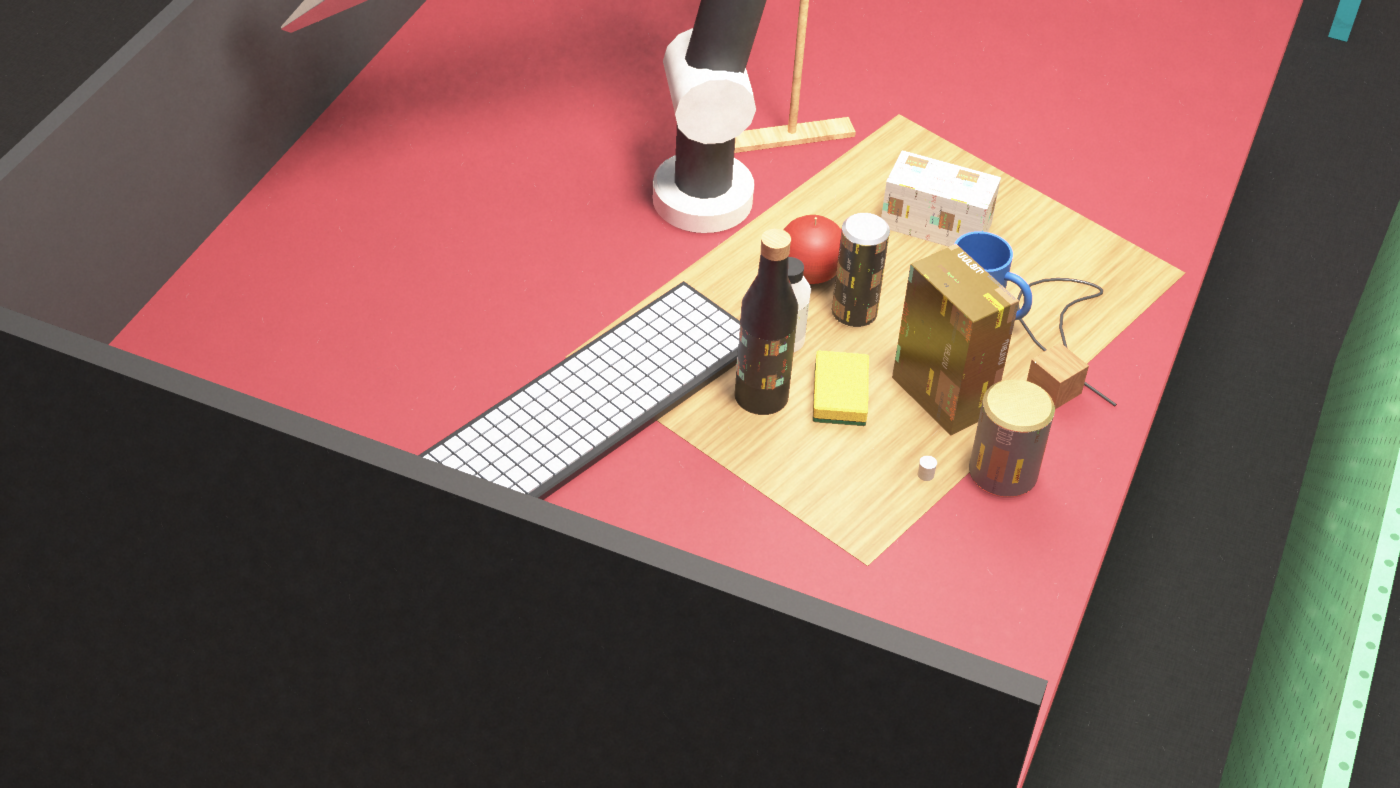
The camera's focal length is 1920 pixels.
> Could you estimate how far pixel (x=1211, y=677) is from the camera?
9.4ft
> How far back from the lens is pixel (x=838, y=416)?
6.8ft
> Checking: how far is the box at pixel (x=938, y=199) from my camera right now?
7.4ft
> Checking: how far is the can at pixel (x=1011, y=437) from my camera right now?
6.4ft
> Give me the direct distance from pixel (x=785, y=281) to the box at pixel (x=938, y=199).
1.2ft
